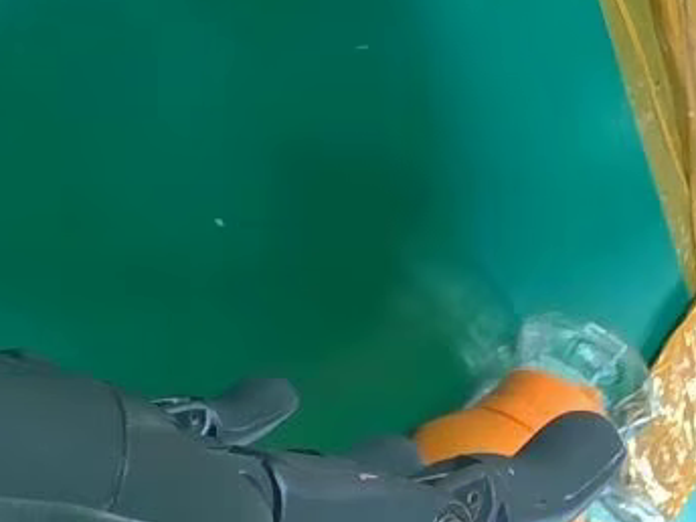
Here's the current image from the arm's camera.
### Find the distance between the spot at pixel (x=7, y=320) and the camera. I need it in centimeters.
Maybe 22 centimeters.

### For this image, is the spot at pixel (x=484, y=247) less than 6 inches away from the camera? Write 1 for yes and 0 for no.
0

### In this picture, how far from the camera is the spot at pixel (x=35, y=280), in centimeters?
The spot at pixel (x=35, y=280) sits about 22 centimeters away.

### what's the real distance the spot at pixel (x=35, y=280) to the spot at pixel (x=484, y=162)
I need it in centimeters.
roughly 17 centimeters

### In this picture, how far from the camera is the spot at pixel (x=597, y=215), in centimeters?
Its depth is about 39 centimeters.

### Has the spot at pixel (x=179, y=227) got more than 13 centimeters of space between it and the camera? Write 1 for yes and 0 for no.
1

